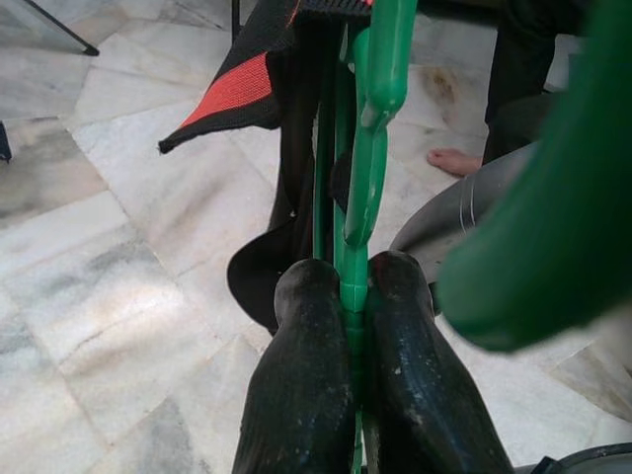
1. Is the surface at <147, 82> less than 200 cm from the camera? Answer yes or no.
Yes.
2. Camera-to-surface at <592, 141> range (cm)?
9.9
3. Tell me the distance from the viewpoint to the surface at <164, 325>. I need it in cm.
84.0
4. Find the distance between the surface at <56, 166> and the camera. I need it in cm.
98.0
5. Find the distance between the surface at <603, 159> and the camera. I need it in cm.
9.4
